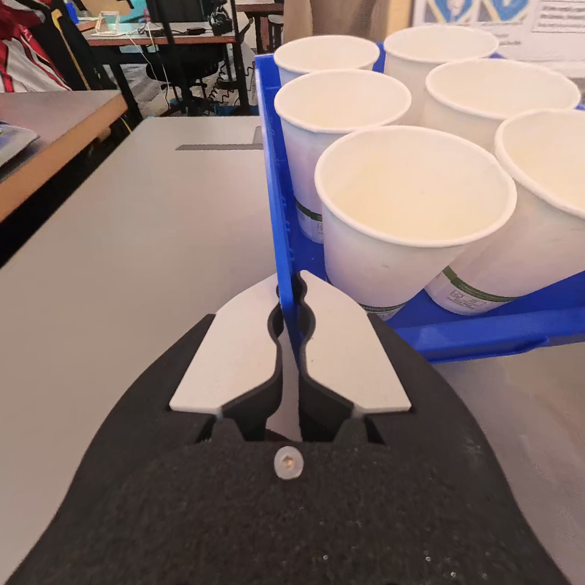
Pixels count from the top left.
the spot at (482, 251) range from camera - 14.4 cm
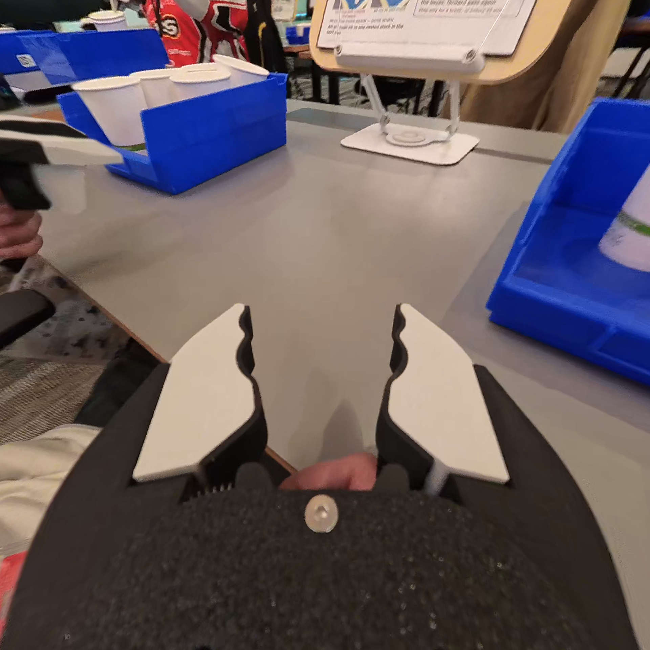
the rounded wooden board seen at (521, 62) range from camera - 32.5 cm
